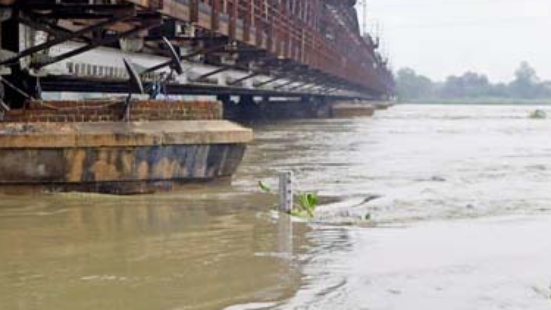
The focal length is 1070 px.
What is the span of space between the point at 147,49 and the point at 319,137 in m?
13.4

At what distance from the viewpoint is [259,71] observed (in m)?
30.9

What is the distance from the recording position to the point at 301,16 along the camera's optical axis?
42208mm

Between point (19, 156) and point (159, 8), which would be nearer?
point (19, 156)

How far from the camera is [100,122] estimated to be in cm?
1255

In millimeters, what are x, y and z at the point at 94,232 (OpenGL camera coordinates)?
(-1594, -685, -9321)

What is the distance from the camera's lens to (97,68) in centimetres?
1623

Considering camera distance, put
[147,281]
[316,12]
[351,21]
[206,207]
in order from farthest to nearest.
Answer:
1. [351,21]
2. [316,12]
3. [206,207]
4. [147,281]

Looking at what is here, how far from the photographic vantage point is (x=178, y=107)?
1350 centimetres

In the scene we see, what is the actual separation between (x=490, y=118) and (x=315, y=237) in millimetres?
56031

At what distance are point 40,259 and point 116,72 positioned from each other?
383 inches

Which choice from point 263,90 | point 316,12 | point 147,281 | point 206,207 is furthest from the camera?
point 316,12

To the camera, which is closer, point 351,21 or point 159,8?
point 159,8

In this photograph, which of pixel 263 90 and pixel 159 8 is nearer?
pixel 159 8

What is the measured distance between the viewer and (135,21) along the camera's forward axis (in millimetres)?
15298

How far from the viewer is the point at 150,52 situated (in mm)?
19830

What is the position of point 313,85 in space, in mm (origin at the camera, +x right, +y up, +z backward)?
(1647, 3029, -47517)

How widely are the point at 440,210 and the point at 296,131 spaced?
25.5 m

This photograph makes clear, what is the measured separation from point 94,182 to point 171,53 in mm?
5146

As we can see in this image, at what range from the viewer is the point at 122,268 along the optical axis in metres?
7.57

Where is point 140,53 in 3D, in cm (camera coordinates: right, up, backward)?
(-243, 182, -1916)

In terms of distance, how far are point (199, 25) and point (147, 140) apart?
5.45 m

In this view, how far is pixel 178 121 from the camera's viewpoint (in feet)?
44.0
